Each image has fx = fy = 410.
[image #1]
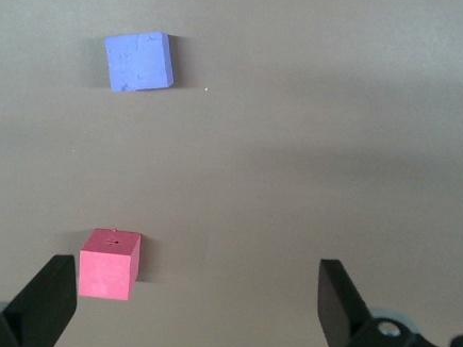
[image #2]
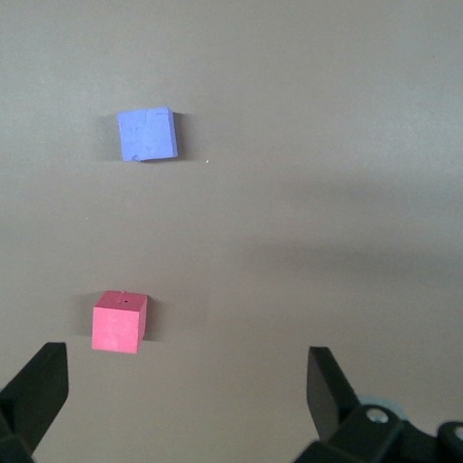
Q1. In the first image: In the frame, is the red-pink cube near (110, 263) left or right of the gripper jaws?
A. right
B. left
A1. B.

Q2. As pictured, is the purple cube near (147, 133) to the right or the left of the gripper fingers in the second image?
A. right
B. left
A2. B.

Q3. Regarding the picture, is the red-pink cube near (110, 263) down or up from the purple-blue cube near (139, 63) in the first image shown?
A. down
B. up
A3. A.

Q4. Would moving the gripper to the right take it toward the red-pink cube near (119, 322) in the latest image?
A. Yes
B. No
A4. B.

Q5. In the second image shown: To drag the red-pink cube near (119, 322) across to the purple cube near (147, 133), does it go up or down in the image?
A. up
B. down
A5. A.

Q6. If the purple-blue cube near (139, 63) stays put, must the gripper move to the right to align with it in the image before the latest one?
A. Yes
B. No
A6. B.

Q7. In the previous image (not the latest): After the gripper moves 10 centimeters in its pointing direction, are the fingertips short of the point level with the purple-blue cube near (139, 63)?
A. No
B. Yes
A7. B.

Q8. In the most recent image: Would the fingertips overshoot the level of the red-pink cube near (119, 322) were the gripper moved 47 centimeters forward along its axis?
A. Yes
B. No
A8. A.

